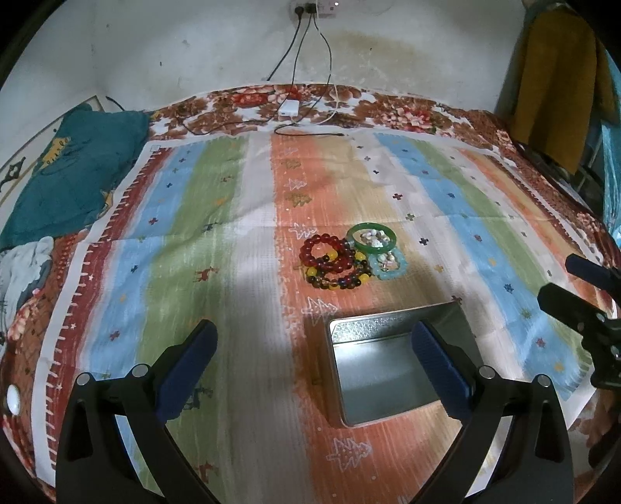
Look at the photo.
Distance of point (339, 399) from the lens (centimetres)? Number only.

15

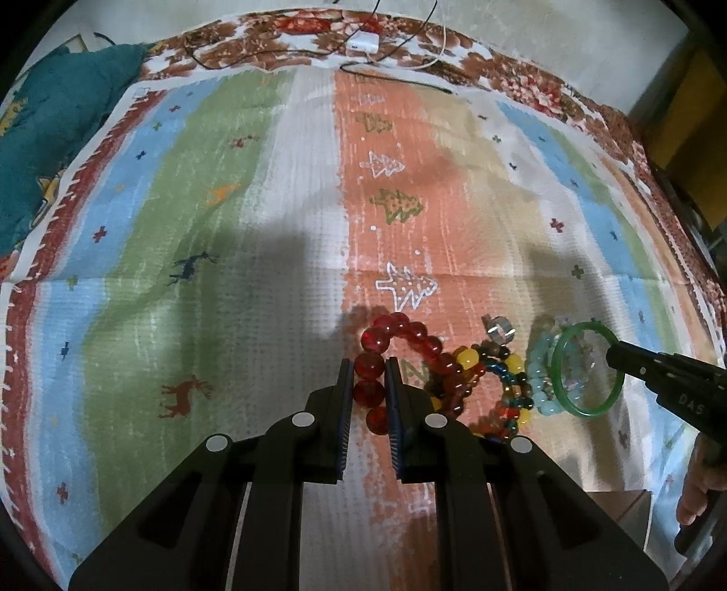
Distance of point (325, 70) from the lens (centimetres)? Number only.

33

